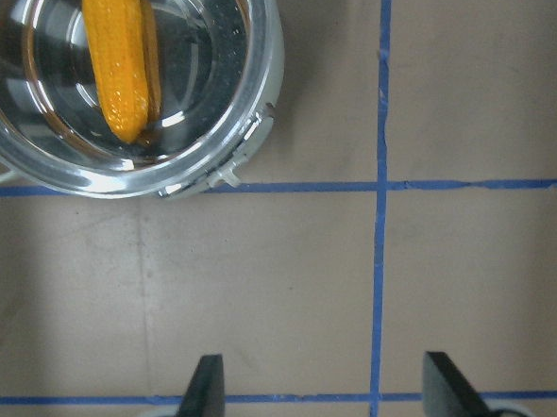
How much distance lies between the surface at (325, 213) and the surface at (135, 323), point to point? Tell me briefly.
Best guess: 23.5 cm.
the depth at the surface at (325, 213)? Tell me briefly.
It's about 44.7 cm away.
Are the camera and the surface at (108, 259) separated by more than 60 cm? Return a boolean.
false
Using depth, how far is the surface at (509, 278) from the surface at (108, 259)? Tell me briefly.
~42.3 cm
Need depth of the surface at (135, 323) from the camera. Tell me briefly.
I'd estimate 47.3 cm.
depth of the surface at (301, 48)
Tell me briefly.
It's about 42.3 cm away.
